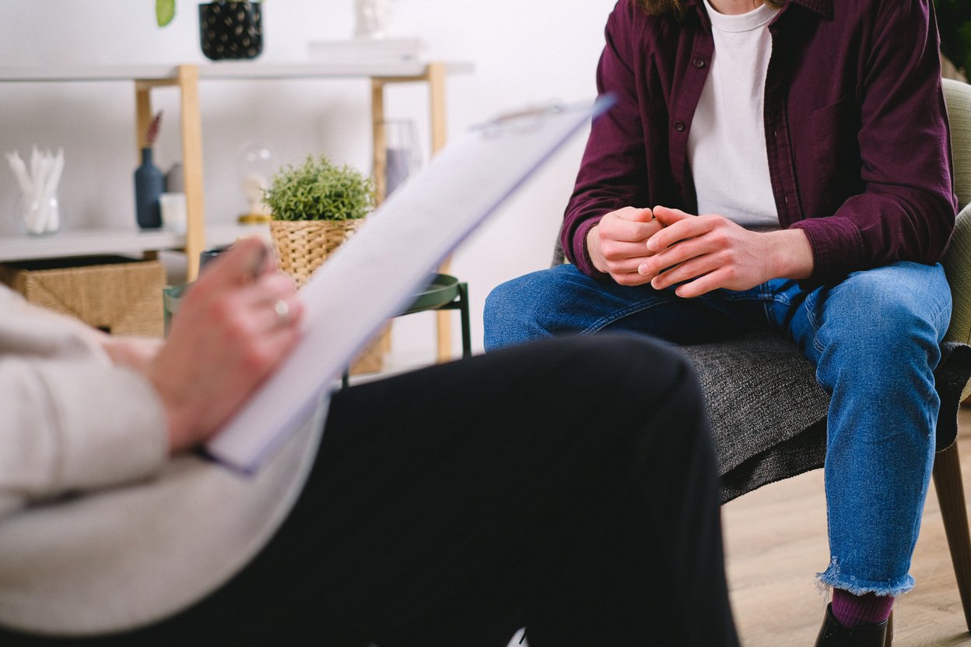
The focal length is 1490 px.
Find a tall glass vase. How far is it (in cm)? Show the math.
Pixel: (148, 192)
Opposite edges: (148, 148), (148, 228)
Apparent size = 228 - 148 = 80 px
Real size ≈ 15.3 cm
Distance = focal length · real size / apparent size = 1490 · 15.3 / 80 = 285.0 cm
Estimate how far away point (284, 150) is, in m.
3.225
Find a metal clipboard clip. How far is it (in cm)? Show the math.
Pixel: (517, 120)
Opposite edges: (472, 131), (565, 106)
Apparent size = √((565 - 472)² + (131 - 106)²) = 96 px
Real size ≈ 7.7 cm
Distance = focal length · real size / apparent size = 1490 · 7.7 / 96 = 119.5 cm
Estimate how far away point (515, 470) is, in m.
1.156
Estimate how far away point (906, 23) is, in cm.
181.8
